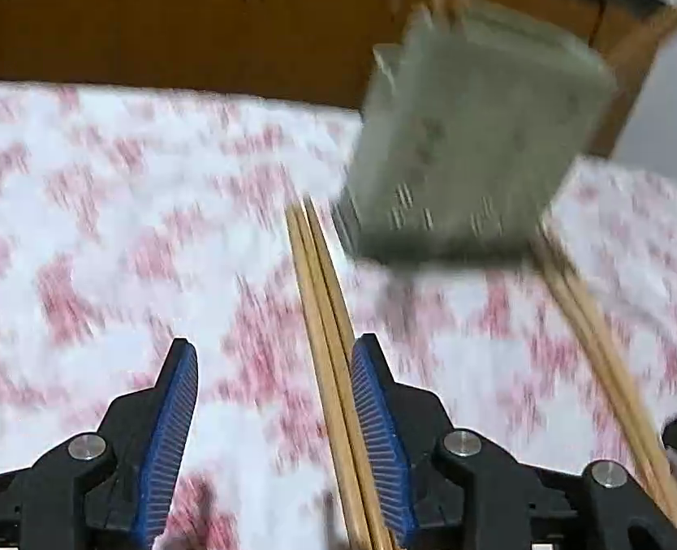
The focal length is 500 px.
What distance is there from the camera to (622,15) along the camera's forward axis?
1446 millimetres

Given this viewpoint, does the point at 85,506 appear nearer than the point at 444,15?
Yes

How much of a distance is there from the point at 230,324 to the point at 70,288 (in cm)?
8.2

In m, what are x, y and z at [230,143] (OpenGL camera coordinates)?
(-0.078, 0.094, -0.347)

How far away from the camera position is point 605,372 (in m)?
0.275

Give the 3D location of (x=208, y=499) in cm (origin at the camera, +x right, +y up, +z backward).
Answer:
(-4.6, -8.6, -17.2)

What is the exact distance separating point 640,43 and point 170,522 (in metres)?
0.315

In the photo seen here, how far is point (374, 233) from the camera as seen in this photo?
0.283 metres

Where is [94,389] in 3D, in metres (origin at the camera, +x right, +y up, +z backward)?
(-0.100, -0.050, -0.188)

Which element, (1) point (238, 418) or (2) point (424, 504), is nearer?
(2) point (424, 504)

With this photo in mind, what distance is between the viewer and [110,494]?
6.4 cm

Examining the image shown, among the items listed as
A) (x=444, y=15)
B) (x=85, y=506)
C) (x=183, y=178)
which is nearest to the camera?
(x=85, y=506)

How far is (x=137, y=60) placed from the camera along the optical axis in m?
1.287

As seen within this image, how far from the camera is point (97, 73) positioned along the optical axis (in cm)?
128.5

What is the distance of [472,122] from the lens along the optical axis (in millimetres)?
238

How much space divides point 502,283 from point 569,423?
0.342 ft

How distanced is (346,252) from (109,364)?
0.489 ft

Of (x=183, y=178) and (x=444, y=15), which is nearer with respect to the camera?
(x=444, y=15)

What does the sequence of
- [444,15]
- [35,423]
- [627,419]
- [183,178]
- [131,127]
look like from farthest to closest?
[131,127], [183,178], [627,419], [444,15], [35,423]

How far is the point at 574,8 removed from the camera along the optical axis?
1.406m

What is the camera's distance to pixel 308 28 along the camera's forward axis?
1335 mm

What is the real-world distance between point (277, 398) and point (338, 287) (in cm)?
7.8

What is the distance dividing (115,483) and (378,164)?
0.217 meters
